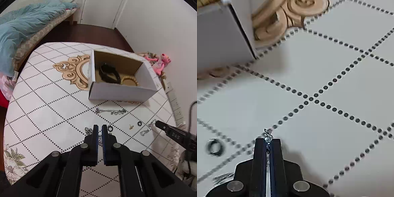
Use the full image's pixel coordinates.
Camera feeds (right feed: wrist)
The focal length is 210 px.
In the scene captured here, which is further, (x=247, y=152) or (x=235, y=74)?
(x=235, y=74)

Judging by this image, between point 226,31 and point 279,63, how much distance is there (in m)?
0.05

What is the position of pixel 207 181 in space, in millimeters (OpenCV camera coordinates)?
(-65, 65, 139)

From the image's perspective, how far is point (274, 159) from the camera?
0.10 m

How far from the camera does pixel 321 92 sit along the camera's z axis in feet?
0.52

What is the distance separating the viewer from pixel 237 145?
148 mm

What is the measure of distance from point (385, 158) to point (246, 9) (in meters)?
0.16

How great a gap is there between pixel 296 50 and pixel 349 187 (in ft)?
0.38

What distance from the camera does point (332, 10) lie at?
0.600 feet

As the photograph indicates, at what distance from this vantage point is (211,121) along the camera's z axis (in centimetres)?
15.5

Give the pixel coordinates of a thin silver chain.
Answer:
[268, 134]

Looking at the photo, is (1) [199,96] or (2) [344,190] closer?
(2) [344,190]

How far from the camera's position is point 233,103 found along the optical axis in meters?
0.16

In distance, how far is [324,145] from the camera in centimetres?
14.4

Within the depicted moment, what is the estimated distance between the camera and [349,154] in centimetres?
14.0

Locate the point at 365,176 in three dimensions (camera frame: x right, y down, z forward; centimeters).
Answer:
(5.1, 5.5, 13.4)

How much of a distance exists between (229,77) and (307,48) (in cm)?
7.0

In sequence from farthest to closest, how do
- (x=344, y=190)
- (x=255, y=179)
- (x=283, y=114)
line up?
(x=283, y=114)
(x=344, y=190)
(x=255, y=179)
